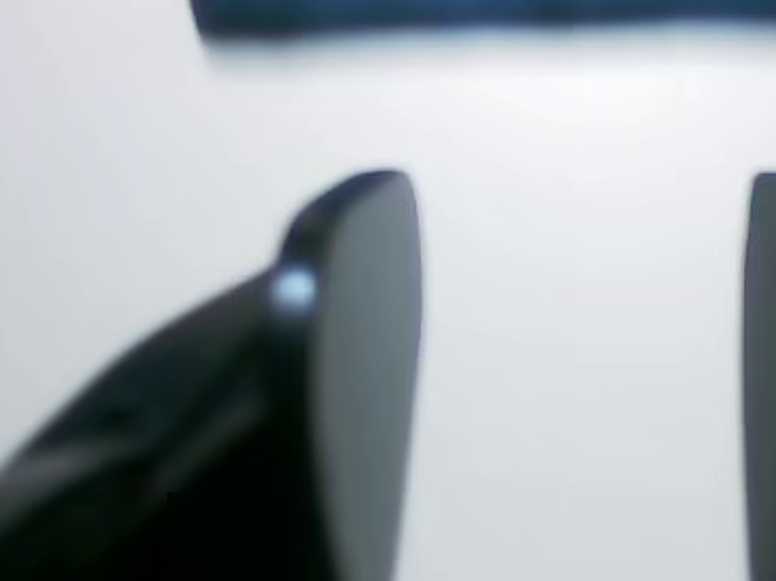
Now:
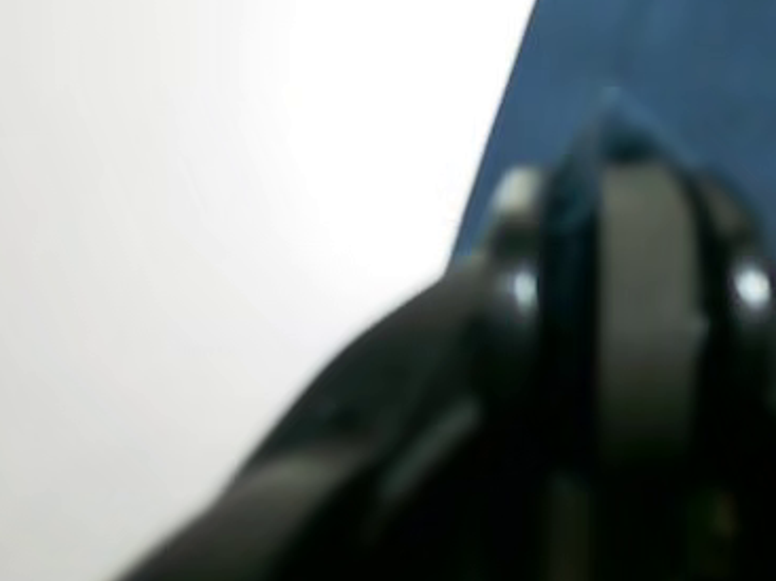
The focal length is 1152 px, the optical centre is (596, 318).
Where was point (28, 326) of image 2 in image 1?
out of view
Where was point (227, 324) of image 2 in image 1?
out of view
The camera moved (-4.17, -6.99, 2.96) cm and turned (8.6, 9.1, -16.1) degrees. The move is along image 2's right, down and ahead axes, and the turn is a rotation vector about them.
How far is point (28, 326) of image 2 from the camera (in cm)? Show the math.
In image 1: out of view, so can't triangulate
Depth by eye ≈ 18.1 cm
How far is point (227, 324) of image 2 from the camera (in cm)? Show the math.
In image 1: out of view, so can't triangulate
Depth by eye ≈ 18.3 cm
